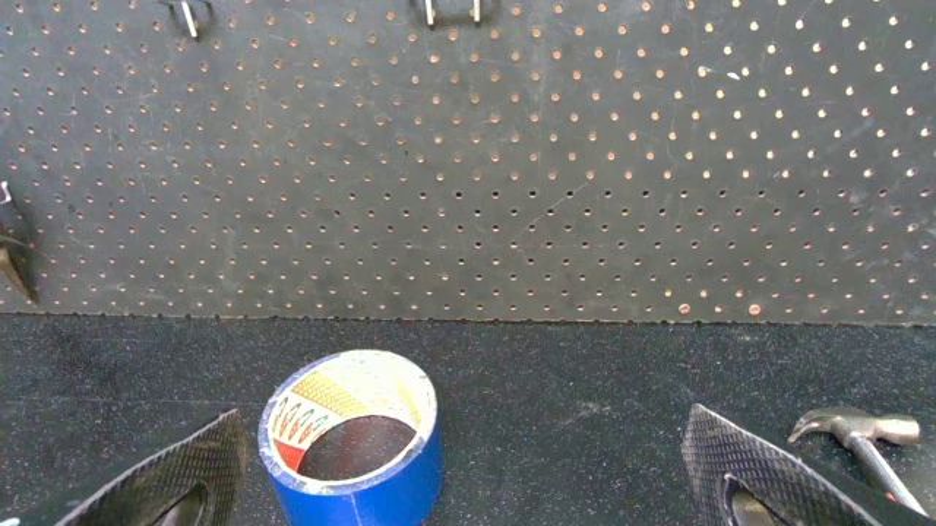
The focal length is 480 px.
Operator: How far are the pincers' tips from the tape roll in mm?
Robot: 220
